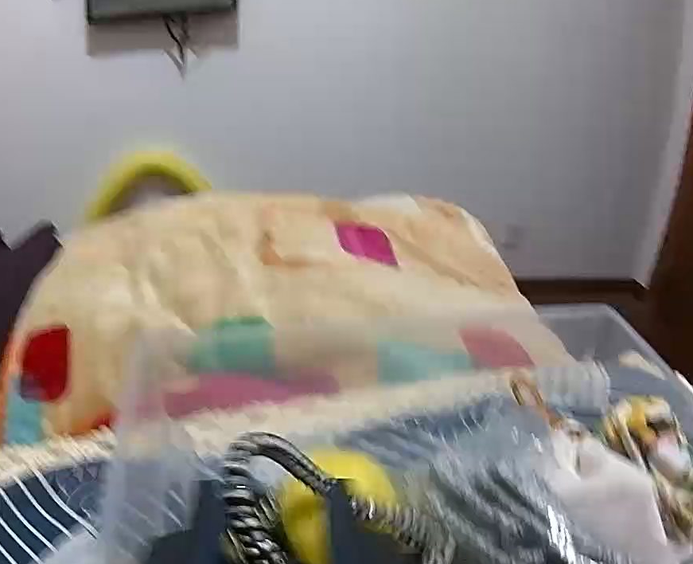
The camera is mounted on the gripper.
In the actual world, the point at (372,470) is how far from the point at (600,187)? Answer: 2.04 m
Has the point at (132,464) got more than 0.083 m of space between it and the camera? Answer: yep
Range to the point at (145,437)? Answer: 0.17 m
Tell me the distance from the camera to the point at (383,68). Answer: 1.39 m
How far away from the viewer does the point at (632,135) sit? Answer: 1.76 m
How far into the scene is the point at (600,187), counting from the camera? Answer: 1.84 m
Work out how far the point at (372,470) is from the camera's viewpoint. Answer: 0.16 m
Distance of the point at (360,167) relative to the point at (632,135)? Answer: 1.23 m
